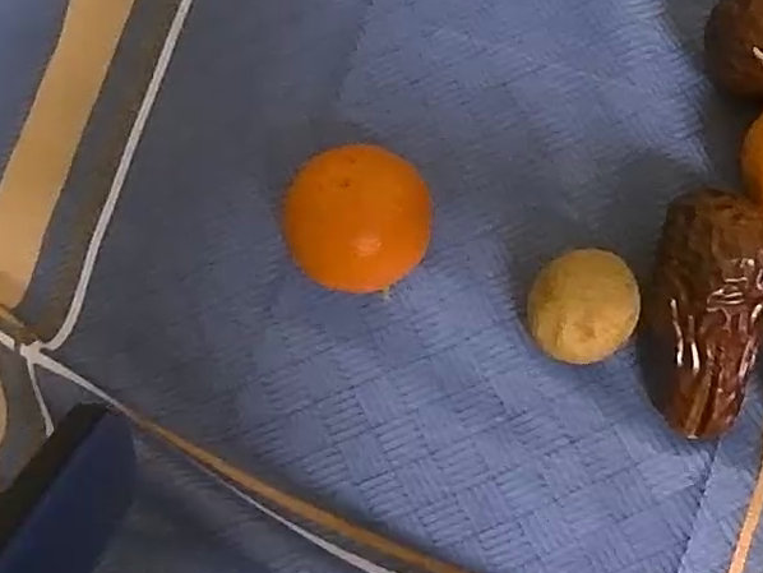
[request] Verify: width of the small tan fruit near (583, 294) > 10 mm? (yes/no)
[reply] Yes
[request] depth from camera for the small tan fruit near (583, 294)
A rough figure will do. Answer in a sentence.
[reply] The range from the camera to the small tan fruit near (583, 294) is 172 mm.
